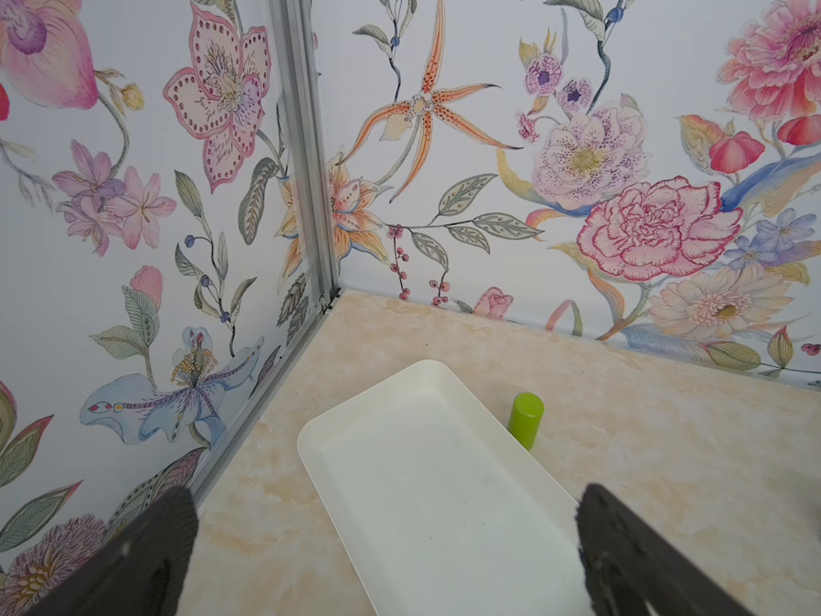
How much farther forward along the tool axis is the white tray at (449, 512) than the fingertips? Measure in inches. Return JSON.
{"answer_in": 7.1}
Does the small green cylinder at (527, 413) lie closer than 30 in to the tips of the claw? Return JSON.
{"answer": true}
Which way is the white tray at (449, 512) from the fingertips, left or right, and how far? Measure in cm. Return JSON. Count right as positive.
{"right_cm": 5.9}
